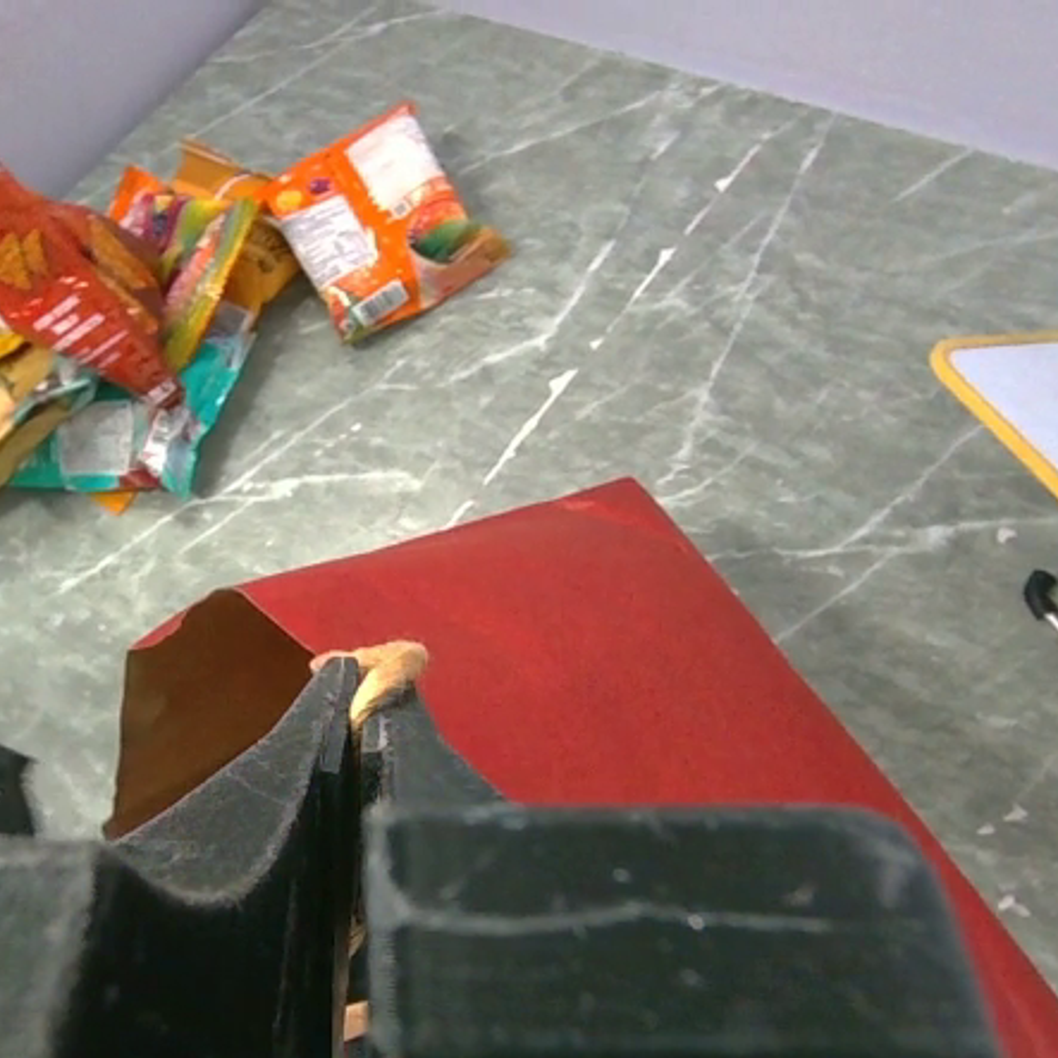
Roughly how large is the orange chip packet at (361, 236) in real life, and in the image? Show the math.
Physical size: about 11.4 cm
Opposite edges: (305, 269), (450, 186)
Size in the image = sqrt((450 - 305)^2 + (269 - 186)^2) = 167 px
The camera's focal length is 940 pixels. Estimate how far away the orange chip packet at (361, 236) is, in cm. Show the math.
Distance from the camera = focal length * physical size / size in the image = 940 * 11.4 / 167 = 64.2 cm
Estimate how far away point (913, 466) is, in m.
0.517
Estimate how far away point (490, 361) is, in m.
0.621
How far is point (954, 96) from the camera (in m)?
0.596
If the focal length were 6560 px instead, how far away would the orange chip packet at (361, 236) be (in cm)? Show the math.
Distance from the camera = focal length * physical size / size in the image = 6560 * 11.4 / 167 = 447.8 cm
